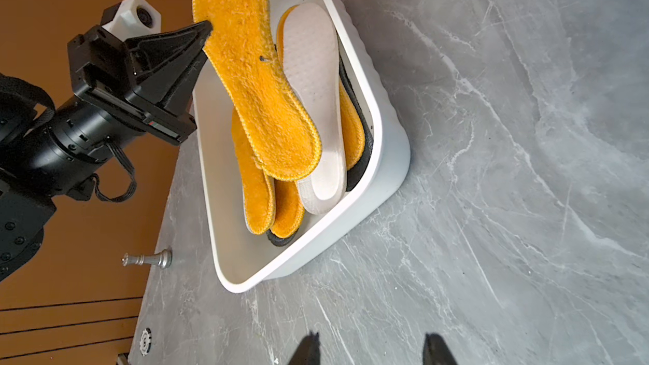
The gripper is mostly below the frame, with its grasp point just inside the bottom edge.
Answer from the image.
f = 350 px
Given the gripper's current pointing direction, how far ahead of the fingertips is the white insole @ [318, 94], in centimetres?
About 29.6 cm.
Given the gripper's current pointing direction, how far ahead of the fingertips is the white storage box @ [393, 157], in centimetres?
About 19.1 cm.
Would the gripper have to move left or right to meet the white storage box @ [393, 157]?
Easy: right.
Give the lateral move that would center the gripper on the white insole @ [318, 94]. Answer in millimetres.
59 mm to the left to line up with the white insole @ [318, 94].
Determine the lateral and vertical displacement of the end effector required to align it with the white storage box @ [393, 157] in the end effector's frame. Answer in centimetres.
In the gripper's frame, pointing the fingers straight at the white storage box @ [393, 157] calls for a shift of 1.6 cm to the right and 4.0 cm down.
